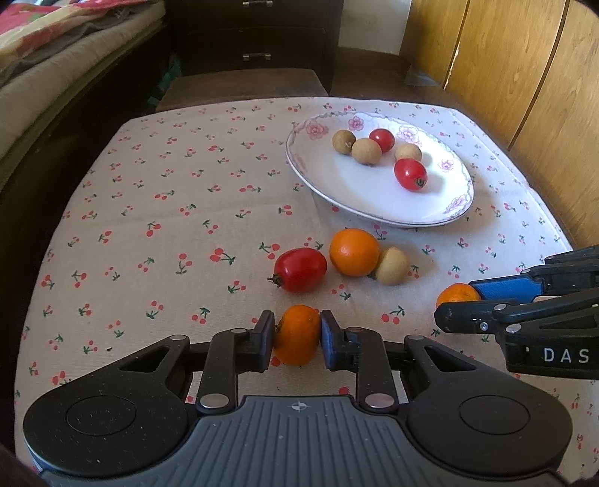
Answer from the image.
The z-distance from the camera to the beige longan at <392, 264> is 18.4cm.
From where the picture was taken, the red oval tomato at <300, 270> is about 17.5cm away.
The Euclidean distance from the worktop at <168, 224> to the point at <188, 25> measures 82.3cm.
The camera sees the small oblong orange fruit at <297, 335> at a depth of 13.7cm.
Seen from the camera, of the point at <201, 120> and the worktop at <168, 224> the further one is the point at <201, 120>.
The z-distance from the camera to the point at <358, 221> is 23.1cm.
